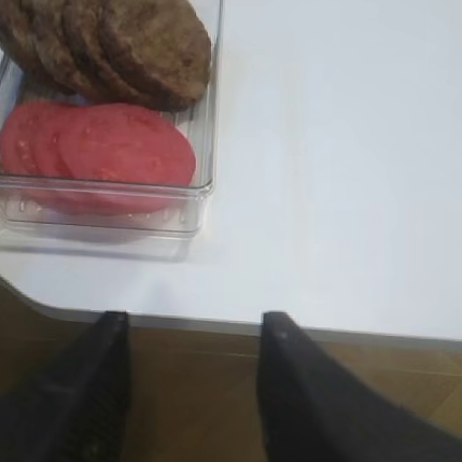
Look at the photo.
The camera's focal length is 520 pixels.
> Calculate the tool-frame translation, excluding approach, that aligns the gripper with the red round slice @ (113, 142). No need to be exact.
Left: 48 millimetres and up: 15 millimetres.
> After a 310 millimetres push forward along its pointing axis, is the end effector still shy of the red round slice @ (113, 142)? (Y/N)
N.
